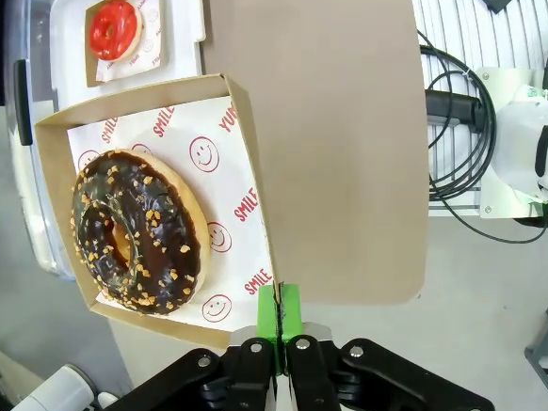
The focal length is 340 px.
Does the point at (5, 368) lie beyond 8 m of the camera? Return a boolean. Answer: False
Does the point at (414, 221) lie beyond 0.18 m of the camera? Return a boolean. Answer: True
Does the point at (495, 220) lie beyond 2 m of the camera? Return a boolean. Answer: False
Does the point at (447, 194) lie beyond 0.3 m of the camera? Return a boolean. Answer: True
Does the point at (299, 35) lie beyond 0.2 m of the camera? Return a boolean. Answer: True
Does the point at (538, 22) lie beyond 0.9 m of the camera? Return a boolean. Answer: False
